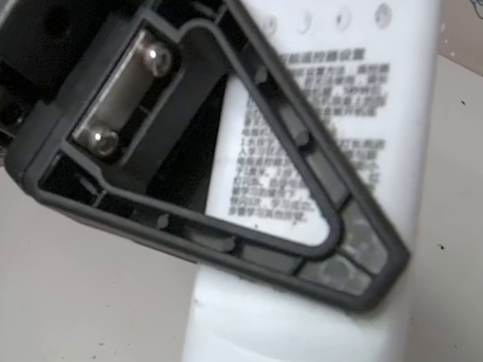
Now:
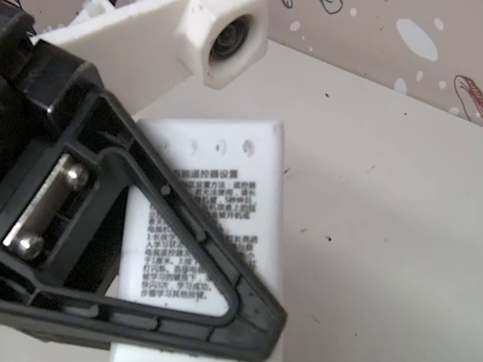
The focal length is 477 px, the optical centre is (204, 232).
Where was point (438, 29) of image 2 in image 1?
out of view
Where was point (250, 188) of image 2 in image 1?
moved
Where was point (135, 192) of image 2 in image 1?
moved
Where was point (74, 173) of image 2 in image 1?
moved
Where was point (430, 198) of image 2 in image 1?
out of view
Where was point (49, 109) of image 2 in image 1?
moved
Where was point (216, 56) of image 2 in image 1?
moved
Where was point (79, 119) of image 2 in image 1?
moved
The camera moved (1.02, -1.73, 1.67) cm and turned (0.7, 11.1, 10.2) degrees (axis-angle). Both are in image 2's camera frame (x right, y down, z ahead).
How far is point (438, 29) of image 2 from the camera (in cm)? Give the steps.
In image 1: out of view, so can't triangulate
Depth ≈ 56.9 cm
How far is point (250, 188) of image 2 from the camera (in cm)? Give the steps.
In image 1: it moved, so can't triangulate
Depth ≈ 14.2 cm
